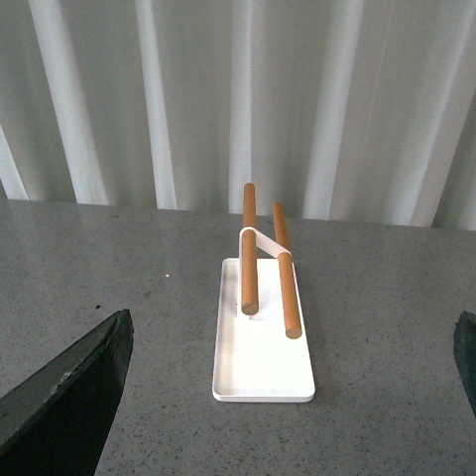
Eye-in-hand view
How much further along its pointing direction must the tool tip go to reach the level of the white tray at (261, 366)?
Roughly 0.235 m.
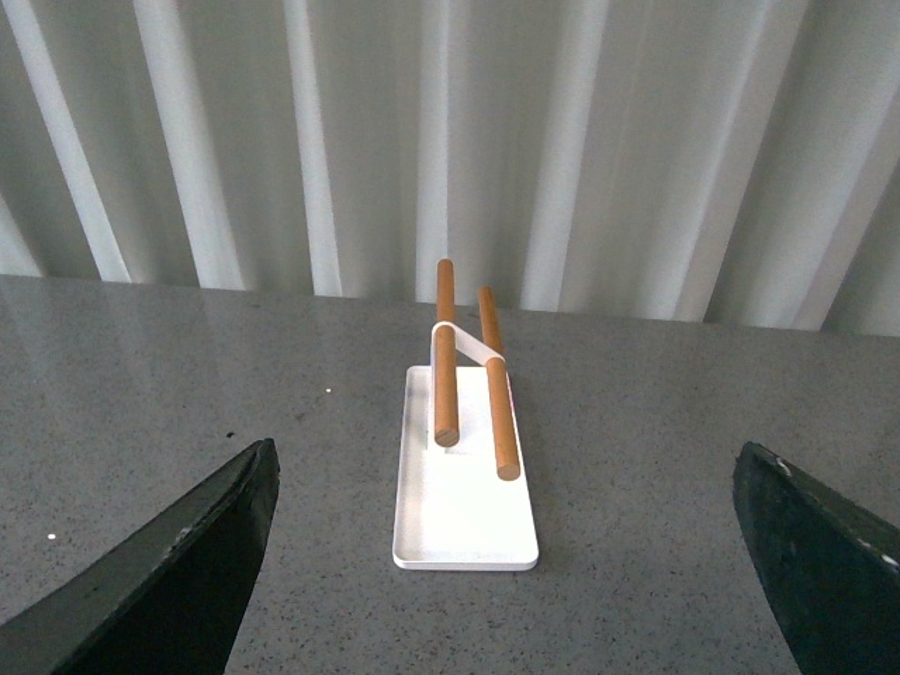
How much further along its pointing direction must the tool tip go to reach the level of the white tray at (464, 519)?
Roughly 0.235 m.
